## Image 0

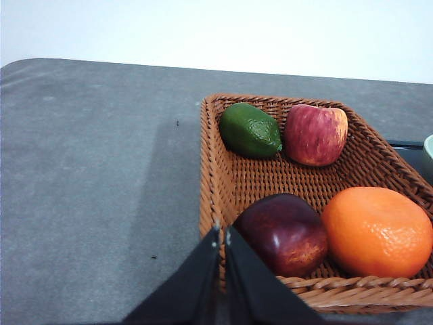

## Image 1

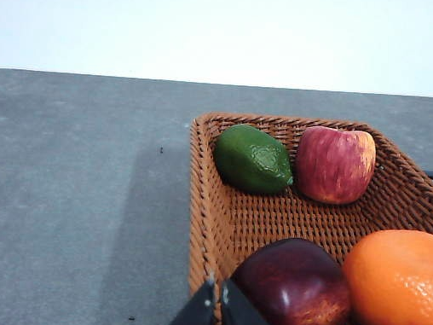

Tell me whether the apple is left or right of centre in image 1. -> Right
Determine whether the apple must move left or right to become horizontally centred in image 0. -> Left
